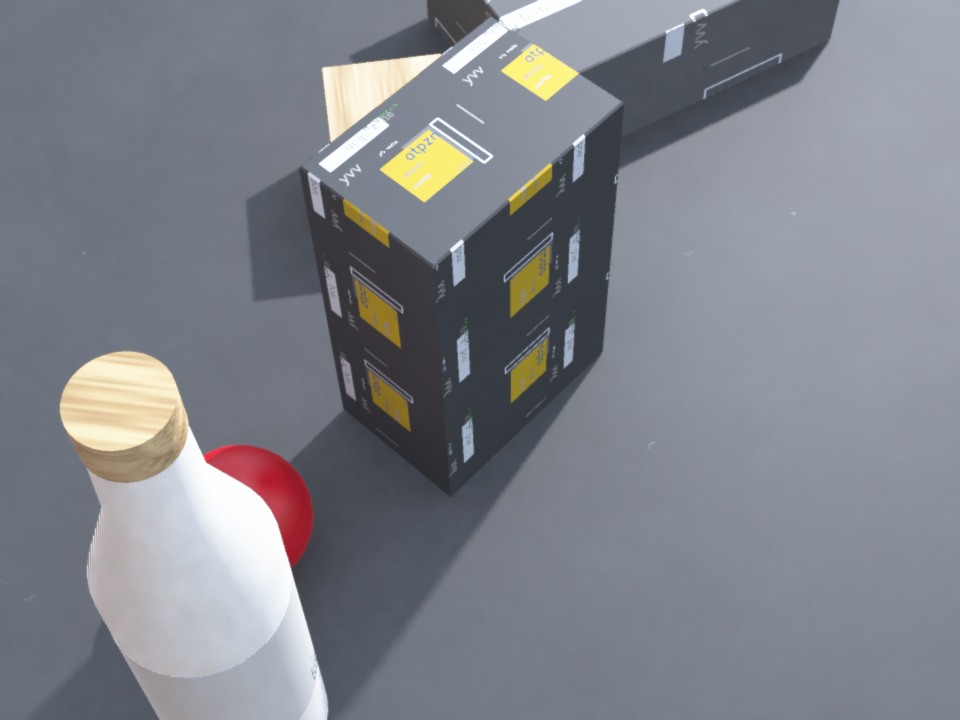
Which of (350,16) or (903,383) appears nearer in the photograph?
(903,383)

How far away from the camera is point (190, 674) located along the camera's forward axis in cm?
47.2

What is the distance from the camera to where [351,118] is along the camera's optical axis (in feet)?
2.23

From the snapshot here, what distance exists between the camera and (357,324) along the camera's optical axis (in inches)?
22.90

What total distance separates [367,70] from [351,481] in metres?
0.19

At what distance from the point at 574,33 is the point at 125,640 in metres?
0.36

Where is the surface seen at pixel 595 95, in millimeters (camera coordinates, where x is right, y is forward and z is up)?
(41, 539, 93)

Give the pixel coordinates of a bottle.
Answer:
[185,557]

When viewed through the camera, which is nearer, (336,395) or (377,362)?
(377,362)

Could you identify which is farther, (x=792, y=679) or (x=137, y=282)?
(x=137, y=282)

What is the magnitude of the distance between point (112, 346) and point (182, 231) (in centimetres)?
6.9

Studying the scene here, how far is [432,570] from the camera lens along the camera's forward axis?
0.62 m

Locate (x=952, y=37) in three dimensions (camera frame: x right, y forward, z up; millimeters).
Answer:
(239, 772, 163)

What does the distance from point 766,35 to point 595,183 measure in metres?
0.22

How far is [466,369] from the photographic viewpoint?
22.41 inches

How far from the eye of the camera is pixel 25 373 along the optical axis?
673mm

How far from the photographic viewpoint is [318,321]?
2.248 ft

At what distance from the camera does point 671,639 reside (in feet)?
1.97
